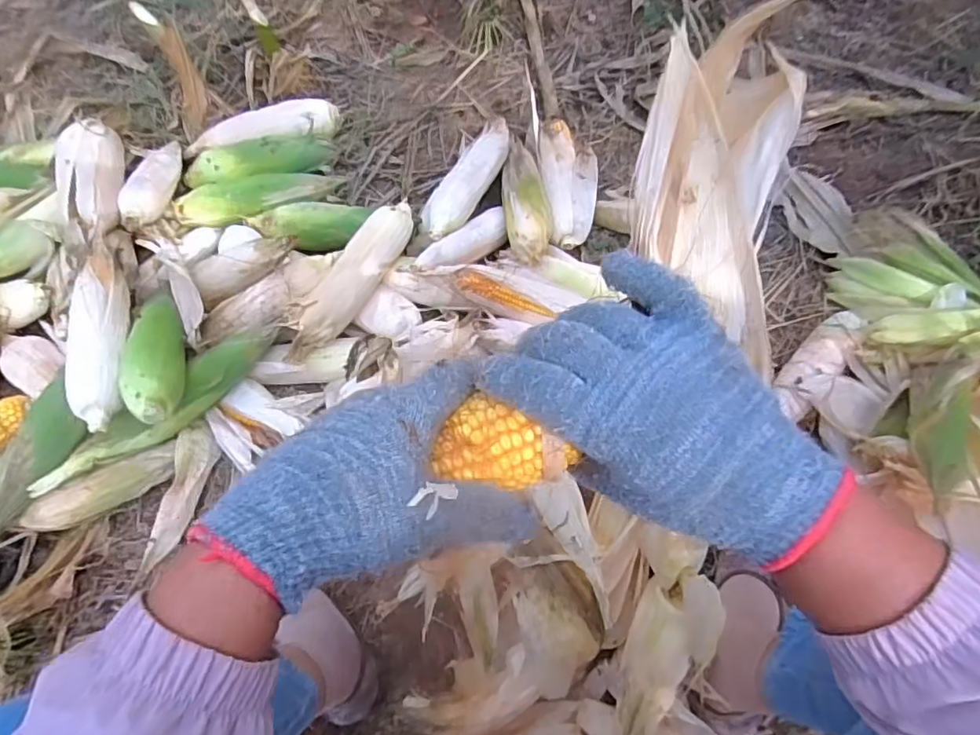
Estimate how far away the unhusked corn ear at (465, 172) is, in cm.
88.2
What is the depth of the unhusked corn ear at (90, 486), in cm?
73.0
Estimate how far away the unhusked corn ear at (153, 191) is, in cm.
90.3
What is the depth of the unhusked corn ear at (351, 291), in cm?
79.5
